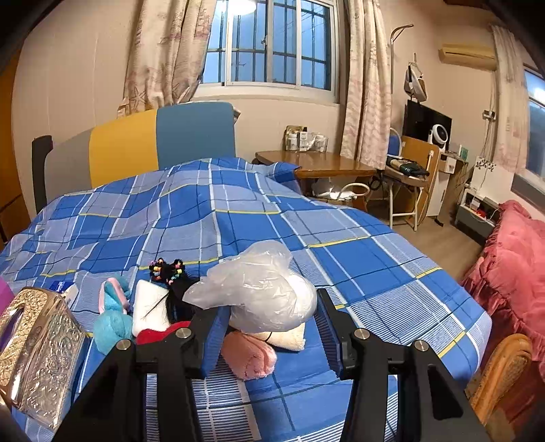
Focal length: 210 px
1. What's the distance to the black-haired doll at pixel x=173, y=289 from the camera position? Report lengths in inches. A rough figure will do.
Roughly 11 inches from the viewpoint.
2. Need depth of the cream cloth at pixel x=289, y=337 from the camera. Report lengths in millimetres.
Close to 217 millimetres.
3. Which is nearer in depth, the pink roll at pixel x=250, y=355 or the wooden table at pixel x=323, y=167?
The closer one is the pink roll.
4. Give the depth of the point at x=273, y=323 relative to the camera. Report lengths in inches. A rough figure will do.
Roughly 4 inches from the viewpoint.
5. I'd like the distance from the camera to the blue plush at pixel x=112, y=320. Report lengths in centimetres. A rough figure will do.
The camera is 18 centimetres from the blue plush at pixel x=112, y=320.
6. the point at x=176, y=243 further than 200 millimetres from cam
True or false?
true
